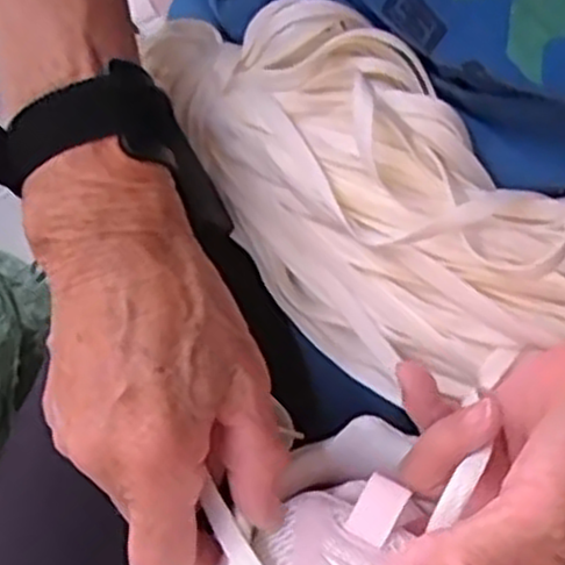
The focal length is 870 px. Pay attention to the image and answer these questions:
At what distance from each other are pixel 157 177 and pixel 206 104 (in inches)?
3.12

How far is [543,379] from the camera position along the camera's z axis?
0.309 metres

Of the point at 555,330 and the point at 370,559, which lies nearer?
the point at 370,559

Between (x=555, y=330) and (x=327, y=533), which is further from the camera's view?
(x=555, y=330)

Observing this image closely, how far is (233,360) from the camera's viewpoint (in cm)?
29.2

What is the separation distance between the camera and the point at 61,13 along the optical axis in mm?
297

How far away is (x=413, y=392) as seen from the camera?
0.312 meters

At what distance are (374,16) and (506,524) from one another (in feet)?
0.672

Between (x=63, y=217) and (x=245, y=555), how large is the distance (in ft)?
0.427

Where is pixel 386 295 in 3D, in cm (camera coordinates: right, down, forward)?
(4.1, 0.5, 34.7)

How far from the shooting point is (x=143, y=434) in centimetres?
27.1

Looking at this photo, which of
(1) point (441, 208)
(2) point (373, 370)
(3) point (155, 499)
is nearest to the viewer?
(3) point (155, 499)

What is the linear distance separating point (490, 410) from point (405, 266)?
68 millimetres

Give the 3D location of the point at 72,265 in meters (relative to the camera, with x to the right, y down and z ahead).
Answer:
(-0.070, -0.006, 0.291)

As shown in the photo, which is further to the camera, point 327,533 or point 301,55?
point 301,55

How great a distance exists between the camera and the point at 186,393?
0.916ft

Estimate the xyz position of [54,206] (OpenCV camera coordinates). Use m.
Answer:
(-0.076, -0.025, 0.293)

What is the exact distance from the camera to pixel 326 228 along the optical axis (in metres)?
0.344

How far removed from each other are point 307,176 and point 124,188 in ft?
0.263

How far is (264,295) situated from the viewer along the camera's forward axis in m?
0.383

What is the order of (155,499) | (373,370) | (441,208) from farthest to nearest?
(373,370) > (441,208) > (155,499)

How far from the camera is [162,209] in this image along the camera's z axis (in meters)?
0.292

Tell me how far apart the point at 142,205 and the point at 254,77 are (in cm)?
9.7
